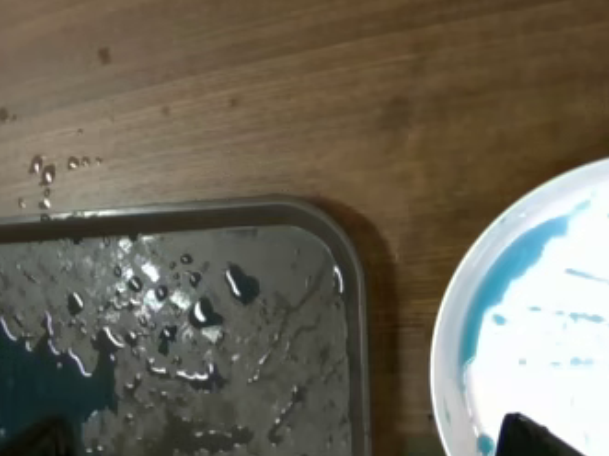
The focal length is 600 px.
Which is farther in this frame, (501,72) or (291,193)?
(291,193)

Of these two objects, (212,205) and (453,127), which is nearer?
(453,127)

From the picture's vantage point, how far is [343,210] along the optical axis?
31.1cm

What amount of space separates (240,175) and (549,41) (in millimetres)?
169

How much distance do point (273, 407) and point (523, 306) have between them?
0.14 m

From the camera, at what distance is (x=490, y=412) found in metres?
0.28

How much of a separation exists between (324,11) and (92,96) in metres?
0.15

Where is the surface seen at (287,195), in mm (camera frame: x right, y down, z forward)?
(-9, -17, 319)

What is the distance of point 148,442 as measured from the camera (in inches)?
13.11

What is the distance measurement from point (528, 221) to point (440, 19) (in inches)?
4.47

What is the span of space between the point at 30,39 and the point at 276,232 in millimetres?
217

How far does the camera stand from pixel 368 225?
0.31 meters

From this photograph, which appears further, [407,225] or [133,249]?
[133,249]

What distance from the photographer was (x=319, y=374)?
1.001 feet

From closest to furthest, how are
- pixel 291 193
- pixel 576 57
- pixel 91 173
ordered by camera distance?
pixel 576 57, pixel 291 193, pixel 91 173

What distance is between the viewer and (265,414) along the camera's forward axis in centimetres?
31.3

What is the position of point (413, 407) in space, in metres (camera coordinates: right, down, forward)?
(0.053, 0.087, 0.293)

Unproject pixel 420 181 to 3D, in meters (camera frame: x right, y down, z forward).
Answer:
(0.057, -0.023, 0.299)

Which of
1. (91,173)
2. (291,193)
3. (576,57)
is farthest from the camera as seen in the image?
(91,173)

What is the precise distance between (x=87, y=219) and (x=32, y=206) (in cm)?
4.7

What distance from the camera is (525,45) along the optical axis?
0.947ft

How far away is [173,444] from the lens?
12.92 inches

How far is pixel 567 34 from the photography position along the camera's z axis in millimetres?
283
